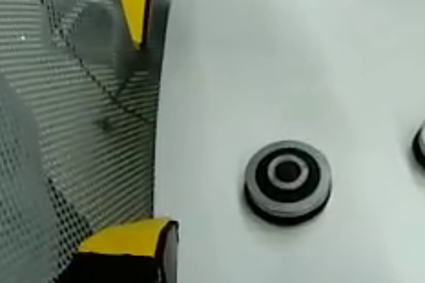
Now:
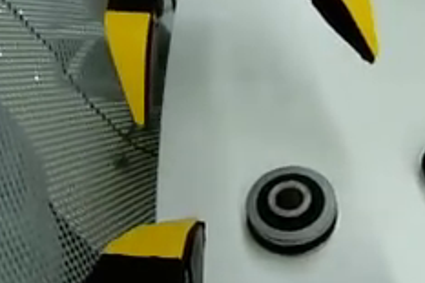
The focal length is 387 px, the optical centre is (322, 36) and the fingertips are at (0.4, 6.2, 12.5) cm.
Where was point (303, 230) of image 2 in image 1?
[299, 202]
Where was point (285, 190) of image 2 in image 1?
[283, 163]
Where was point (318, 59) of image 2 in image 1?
[318, 31]
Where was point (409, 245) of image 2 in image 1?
[399, 223]
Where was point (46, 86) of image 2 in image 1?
[45, 50]
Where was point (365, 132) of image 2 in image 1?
[360, 110]
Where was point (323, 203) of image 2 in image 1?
[319, 177]
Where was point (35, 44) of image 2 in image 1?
[34, 5]
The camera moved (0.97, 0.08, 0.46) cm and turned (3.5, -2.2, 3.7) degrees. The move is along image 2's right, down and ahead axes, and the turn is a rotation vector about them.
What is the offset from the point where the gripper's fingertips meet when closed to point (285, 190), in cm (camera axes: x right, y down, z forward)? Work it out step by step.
In image 1: (283, 163)
Lens distortion: too large to triangulate
Depth ≈ 16.8 cm
Right of the camera ≈ -1.7 cm
Down from the camera ≈ 7.1 cm
Offset = (right, down, depth) - fingertips = (-1.7, 7.1, 16.8) - (0.4, 6.2, 12.5) = (-2.1, 0.9, 4.3) cm
Would the fingertips close on that exact spot? no
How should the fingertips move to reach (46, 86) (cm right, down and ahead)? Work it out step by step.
In image 1: (45, 50)
Lens distortion: too large to triangulate
Depth ≈ 17.9 cm
Right of the camera ≈ -15.8 cm
Down from the camera ≈ 2.9 cm
Offset = (right, down, depth) - fingertips = (-15.8, 2.9, 17.9) - (0.4, 6.2, 12.5) = (-16.2, -3.3, 5.4) cm
Would the fingertips close on that exact spot? no
